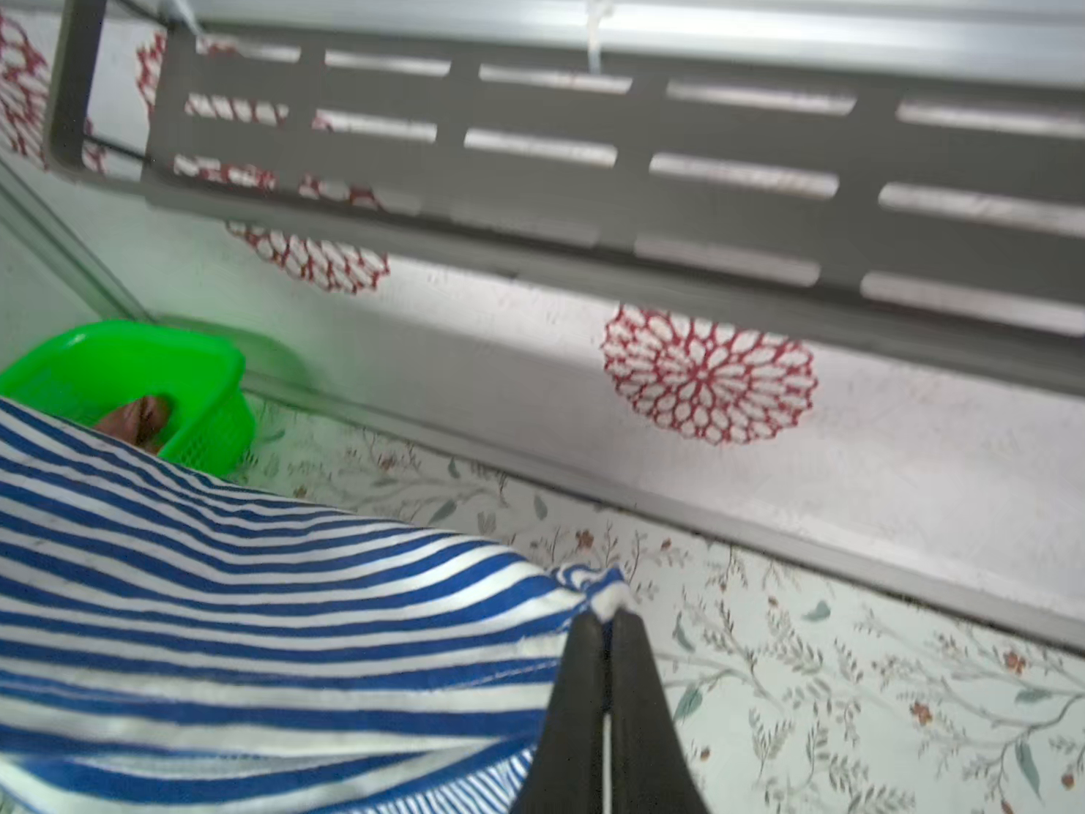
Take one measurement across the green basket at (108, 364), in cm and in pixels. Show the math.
Actual size: about 24.9 cm
Edge pixels: (45, 342), (255, 423)
Size in the image = sqrt((255 - 45)^2 + (423 - 342)^2) = 225 px
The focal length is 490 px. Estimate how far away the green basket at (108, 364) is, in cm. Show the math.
Distance = focal length * actual size / size in the image = 490 * 24.9 / 225 = 54.2 cm
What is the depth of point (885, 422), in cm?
37.0
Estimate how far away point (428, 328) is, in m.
0.471
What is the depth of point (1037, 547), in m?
0.404
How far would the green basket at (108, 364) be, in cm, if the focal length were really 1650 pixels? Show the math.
Distance = focal length * actual size / size in the image = 1650 * 24.9 / 225 = 182.6 cm
